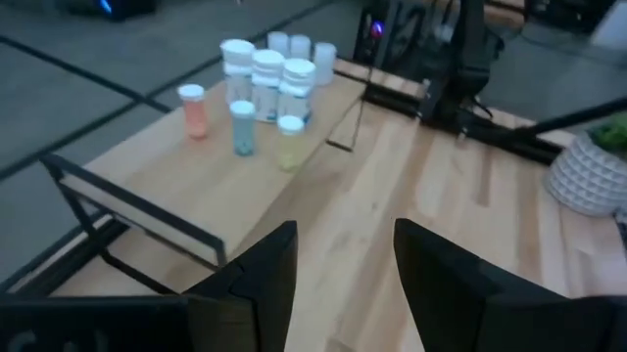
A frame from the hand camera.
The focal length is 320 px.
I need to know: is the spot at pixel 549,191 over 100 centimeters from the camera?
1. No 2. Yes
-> 1. No
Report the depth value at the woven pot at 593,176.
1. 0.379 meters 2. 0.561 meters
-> 2. 0.561 meters
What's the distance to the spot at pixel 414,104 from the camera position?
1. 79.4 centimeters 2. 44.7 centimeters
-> 1. 79.4 centimeters
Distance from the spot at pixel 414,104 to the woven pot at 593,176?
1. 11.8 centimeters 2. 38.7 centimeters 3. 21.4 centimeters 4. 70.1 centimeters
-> 2. 38.7 centimeters
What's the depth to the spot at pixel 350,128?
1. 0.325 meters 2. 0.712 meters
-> 2. 0.712 meters
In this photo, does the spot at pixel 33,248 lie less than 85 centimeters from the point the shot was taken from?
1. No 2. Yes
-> 1. No
